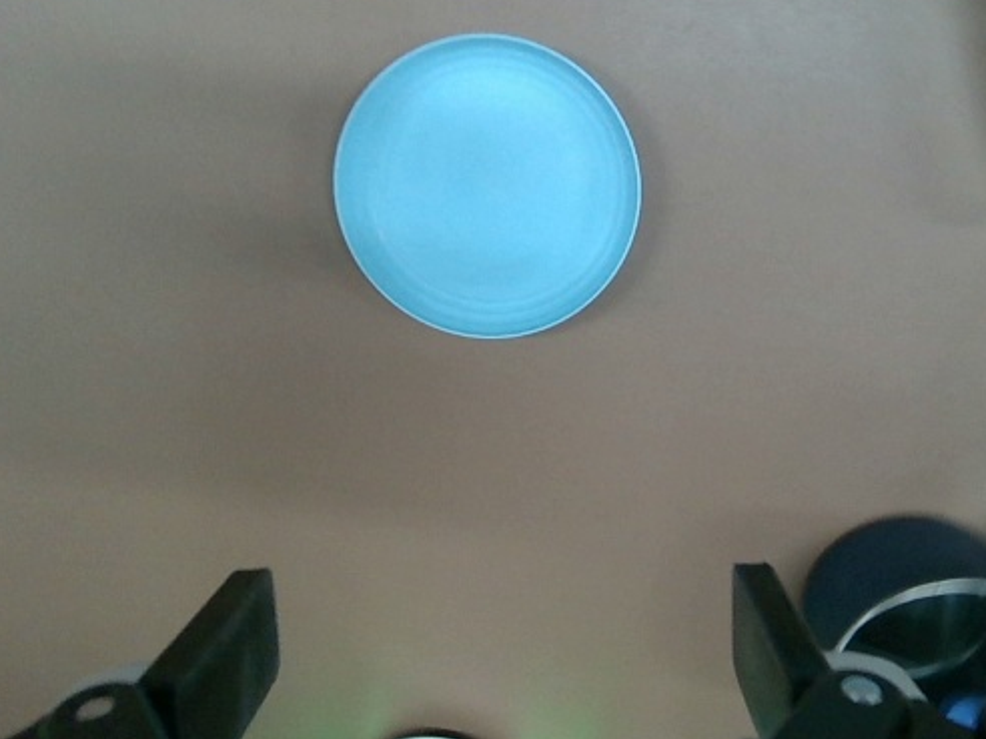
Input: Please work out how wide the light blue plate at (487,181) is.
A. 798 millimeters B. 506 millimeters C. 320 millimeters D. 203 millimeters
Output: D
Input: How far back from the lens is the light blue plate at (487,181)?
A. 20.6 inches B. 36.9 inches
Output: A
